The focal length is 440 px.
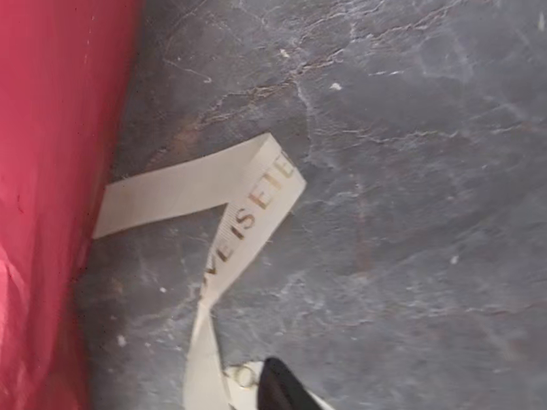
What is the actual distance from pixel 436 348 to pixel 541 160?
8.5 centimetres

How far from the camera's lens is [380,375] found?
8.63 inches

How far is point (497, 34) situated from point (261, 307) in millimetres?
158

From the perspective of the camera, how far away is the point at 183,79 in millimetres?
236

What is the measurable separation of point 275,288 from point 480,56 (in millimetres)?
135

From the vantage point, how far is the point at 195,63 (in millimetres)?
237

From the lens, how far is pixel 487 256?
22.5cm

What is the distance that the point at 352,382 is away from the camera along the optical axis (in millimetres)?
219

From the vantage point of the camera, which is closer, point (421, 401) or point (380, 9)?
point (421, 401)

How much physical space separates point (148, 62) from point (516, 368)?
0.671 ft

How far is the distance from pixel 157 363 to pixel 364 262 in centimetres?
10.6

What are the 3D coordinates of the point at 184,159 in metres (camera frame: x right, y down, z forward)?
(-0.047, -0.022, 0.231)

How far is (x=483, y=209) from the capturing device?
227 millimetres

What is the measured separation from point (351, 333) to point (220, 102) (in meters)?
0.117

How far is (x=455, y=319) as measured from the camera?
222 millimetres

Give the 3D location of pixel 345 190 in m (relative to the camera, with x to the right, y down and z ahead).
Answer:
(0.030, -0.007, 0.229)

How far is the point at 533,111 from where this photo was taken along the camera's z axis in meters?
0.231

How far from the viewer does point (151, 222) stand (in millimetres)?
228

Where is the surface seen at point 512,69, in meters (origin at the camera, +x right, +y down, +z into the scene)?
(0.099, -0.058, 0.234)
